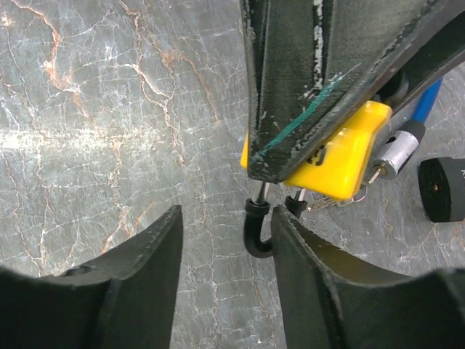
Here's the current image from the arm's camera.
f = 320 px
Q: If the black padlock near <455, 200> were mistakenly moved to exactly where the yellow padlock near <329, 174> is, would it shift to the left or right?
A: left
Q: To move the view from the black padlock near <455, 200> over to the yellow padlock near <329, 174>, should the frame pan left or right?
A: left
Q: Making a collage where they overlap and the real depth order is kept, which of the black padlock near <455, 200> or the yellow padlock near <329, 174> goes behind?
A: the black padlock
